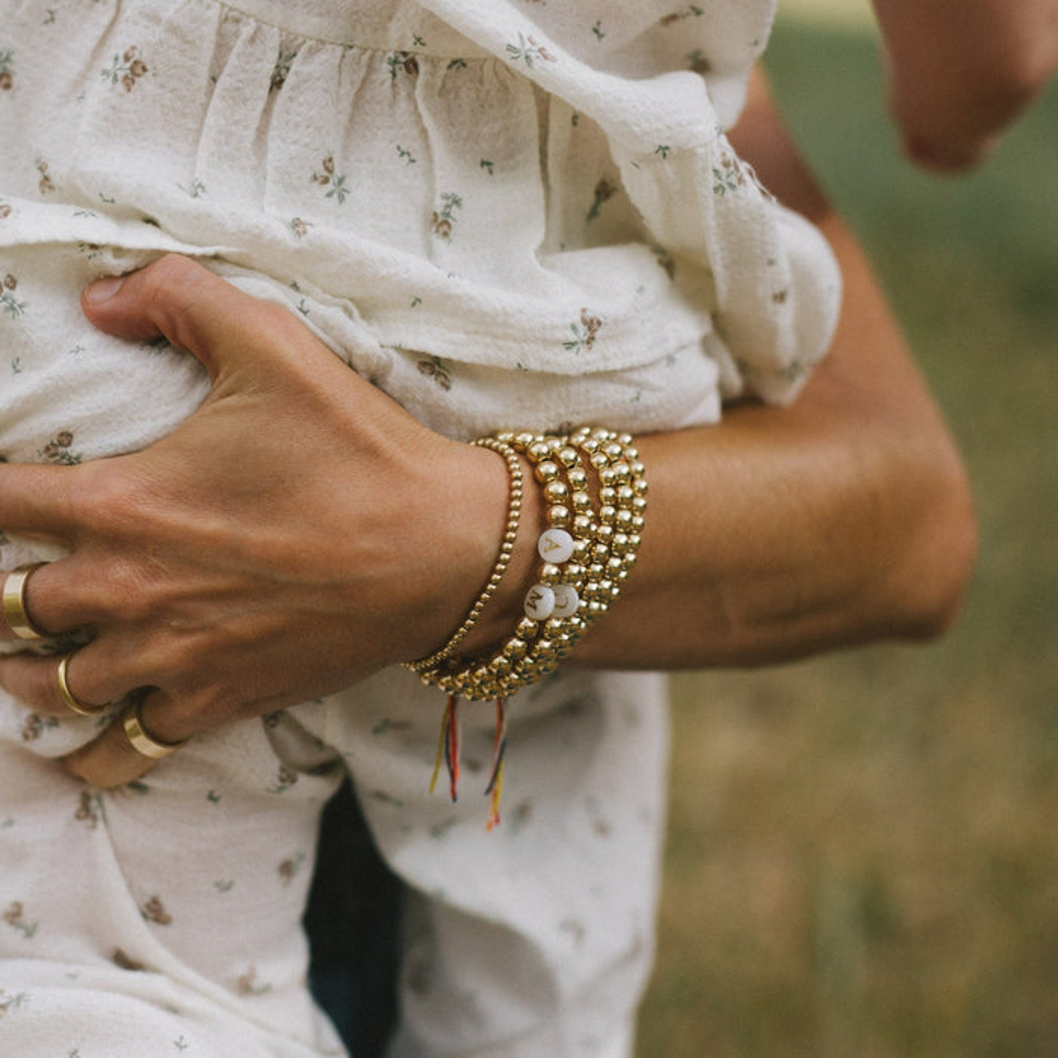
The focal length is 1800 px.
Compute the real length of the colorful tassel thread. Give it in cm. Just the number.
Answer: 3.6
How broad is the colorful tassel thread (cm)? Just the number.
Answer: 1.9
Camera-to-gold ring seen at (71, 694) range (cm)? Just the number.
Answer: 42.7
